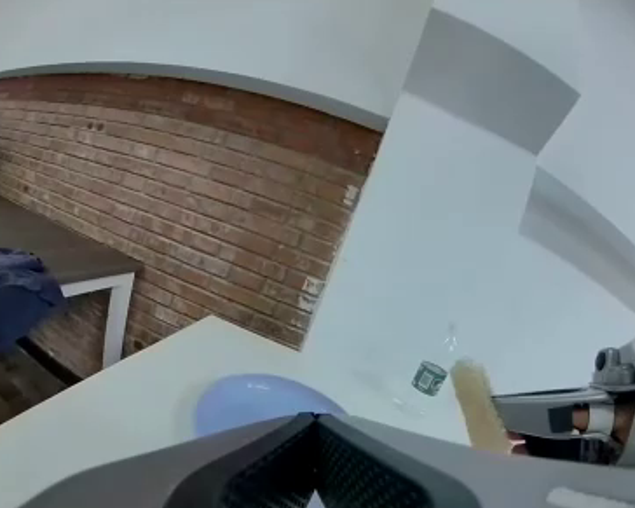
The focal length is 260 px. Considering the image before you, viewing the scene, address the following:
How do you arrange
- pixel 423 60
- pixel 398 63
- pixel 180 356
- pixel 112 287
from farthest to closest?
pixel 112 287 → pixel 398 63 → pixel 423 60 → pixel 180 356

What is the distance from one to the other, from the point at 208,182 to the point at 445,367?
88.9cm

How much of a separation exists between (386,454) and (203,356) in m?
0.48

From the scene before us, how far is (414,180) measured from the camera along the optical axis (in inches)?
24.39

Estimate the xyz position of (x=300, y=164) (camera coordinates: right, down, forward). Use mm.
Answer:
(-52, -285, 831)

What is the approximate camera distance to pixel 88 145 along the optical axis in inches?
34.61

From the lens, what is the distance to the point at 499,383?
2.484ft

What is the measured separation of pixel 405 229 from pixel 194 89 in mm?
877

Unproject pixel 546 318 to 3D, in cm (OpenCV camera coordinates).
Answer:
(82.1, 20.4, 74.9)

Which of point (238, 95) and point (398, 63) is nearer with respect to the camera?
point (398, 63)

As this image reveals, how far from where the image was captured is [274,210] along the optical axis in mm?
837

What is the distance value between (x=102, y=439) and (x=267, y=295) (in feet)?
2.15

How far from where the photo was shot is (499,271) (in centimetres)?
60.7

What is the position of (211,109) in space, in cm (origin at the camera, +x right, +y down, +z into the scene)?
(-36.2, -51.5, 84.4)

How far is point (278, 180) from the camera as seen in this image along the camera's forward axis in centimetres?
83.5

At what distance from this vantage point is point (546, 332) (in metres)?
0.75

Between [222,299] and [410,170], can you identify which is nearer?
[410,170]

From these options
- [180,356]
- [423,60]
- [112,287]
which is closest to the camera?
[180,356]

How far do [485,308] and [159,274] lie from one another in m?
1.04

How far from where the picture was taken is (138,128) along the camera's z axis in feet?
2.83

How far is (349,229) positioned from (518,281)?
624 mm

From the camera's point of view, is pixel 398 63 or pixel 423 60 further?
pixel 398 63

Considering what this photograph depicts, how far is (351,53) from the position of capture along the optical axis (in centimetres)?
67.6
